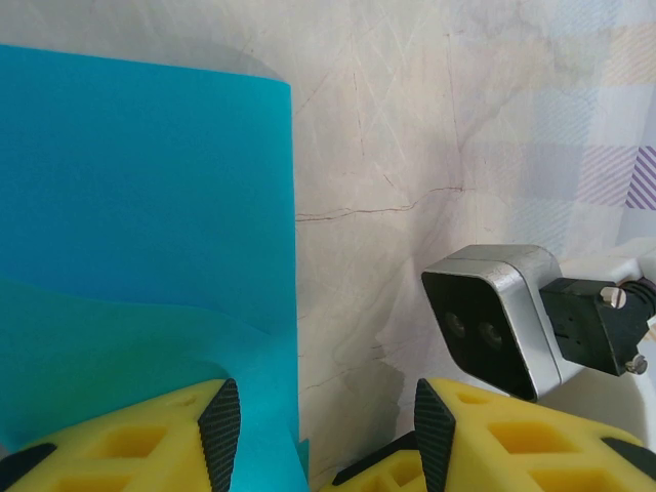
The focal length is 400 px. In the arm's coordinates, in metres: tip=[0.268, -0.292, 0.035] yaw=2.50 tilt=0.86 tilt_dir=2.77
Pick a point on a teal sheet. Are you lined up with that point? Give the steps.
Teal sheet: at (147, 176)
Going straight down, the gripper lands at: (275, 372)
Gap right in the picture ≈ -0.028 m
Gap up in the picture ≈ 0.052 m
Picture right, in the arm's axes = (cos(yaw), sin(yaw)) = (cos(2.50), sin(2.50)) = (-0.801, 0.598)
Picture up, in the arm's axes = (-sin(yaw), cos(yaw)) = (-0.598, -0.801)
Move = gap right × picture right + gap up × picture up = -0.028 × (-0.801, 0.598) + 0.052 × (-0.598, -0.801) = (-0.009, -0.058) m
New position = tip + move = (0.268, -0.292) + (-0.009, -0.058) = (0.259, -0.350) m
Length of the move = √((-0.009)² + (-0.058)²) = 0.059 m
Lined up (within 0.02 m)? 0.059 ≥ 0.02, so no
